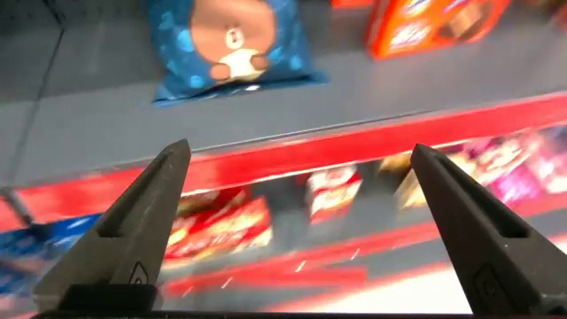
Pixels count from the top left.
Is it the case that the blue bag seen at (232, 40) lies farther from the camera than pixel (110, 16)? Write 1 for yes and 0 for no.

0

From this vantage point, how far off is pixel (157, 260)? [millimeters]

91 mm

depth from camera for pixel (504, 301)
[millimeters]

72 mm

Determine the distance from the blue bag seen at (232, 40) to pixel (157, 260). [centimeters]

26.5 cm

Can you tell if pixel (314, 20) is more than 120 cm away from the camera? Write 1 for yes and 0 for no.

0

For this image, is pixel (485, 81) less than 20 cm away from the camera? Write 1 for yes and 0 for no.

0

